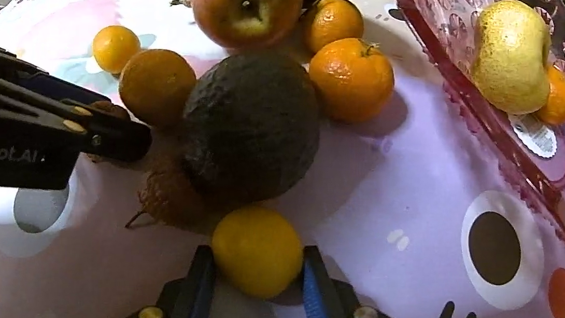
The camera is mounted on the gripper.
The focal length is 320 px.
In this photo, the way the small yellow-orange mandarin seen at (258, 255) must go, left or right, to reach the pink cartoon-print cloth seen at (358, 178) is right.
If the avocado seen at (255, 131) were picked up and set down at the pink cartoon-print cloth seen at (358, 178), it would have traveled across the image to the right.
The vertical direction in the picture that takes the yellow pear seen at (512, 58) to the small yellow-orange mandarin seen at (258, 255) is down.
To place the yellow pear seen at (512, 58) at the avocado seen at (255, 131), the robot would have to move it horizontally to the left in the image.
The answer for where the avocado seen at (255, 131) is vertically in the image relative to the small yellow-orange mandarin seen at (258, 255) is up.
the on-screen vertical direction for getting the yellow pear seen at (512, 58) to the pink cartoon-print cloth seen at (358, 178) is down
